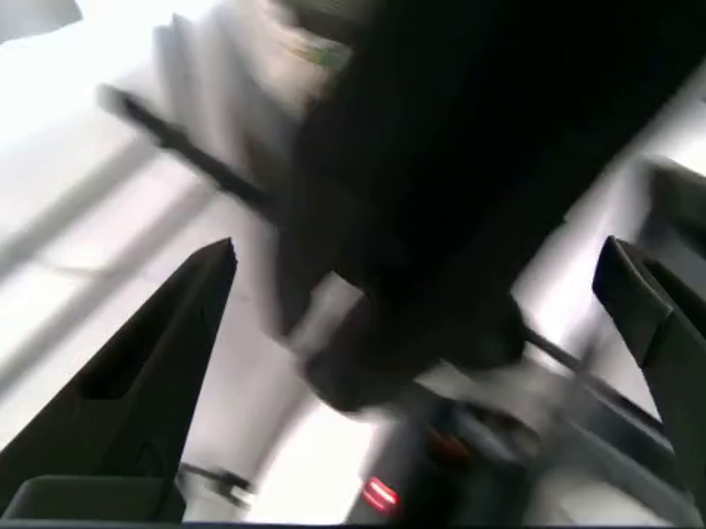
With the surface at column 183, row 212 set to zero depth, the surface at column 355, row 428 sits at -33.9 cm.
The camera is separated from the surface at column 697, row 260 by 43.4 cm.
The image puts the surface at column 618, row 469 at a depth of 36.6 cm.
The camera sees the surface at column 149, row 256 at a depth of 84.4 cm.
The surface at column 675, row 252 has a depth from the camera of 43.8 cm.
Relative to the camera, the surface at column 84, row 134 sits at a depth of 90.1 cm.
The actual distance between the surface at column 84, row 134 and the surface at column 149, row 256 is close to 27.5 cm.
